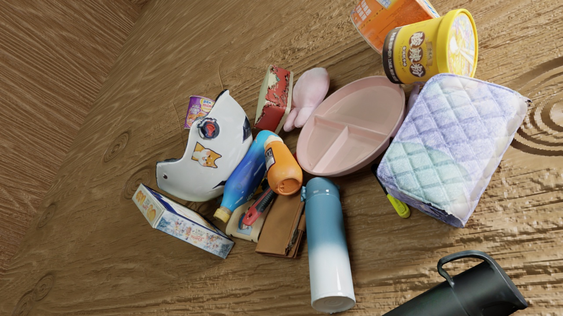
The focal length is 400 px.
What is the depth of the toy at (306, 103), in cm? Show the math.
Opposite edges: (321, 67), (288, 131)
Actual size ≈ 16.0 cm
Apparent size = √((321 − 288)² + (131 − 67)²) = 72 px
Distance = focal length × actual size ÷ apparent size = 400 × 16.0 ÷ 72 = 88.9 cm
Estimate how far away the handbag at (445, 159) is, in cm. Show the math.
Opposite edges: (486, 81), (416, 208)
Actual size ≈ 20.2 cm
Apparent size = √((486 − 416)² + (208 − 81)²) = 145 px
Distance = focal length × actual size ÷ apparent size = 400 × 20.2 ÷ 145 = 55.7 cm
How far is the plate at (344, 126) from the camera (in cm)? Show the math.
Opposite edges: (308, 172), (397, 84)
Actual size ≈ 23.1 cm
Apparent size = √((397 − 308)² + (172 − 84)²) = 125 px
Distance = focal length × actual size ÷ apparent size = 400 × 23.1 ÷ 125 = 73.9 cm
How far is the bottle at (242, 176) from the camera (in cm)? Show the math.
Opposite edges: (274, 133), (219, 220)
Actual size ≈ 22.0 cm
Apparent size = √((274 − 219)² + (220 − 133)²) = 103 px
Distance = focal length × actual size ÷ apparent size = 400 × 22.0 ÷ 103 = 85.4 cm
